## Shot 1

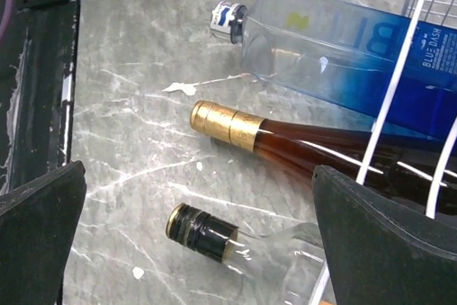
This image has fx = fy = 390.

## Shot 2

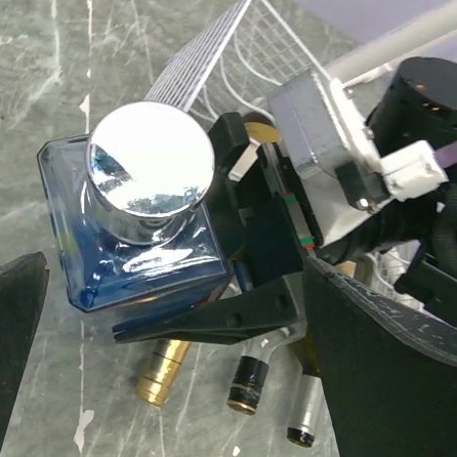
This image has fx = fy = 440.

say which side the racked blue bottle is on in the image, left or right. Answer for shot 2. left
